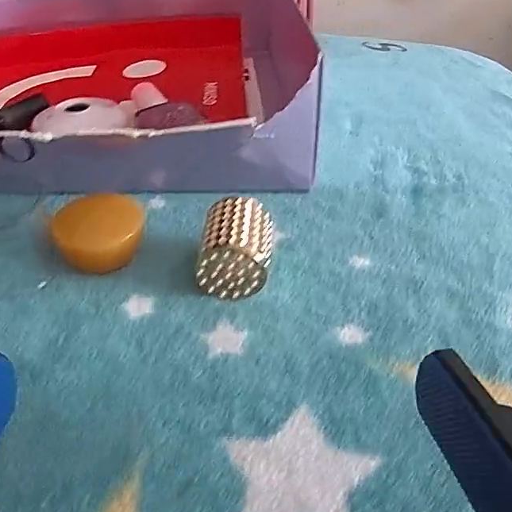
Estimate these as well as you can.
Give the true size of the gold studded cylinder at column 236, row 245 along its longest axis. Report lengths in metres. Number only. 0.038
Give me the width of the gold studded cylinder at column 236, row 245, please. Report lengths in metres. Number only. 0.024
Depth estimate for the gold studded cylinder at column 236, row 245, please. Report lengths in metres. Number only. 0.159
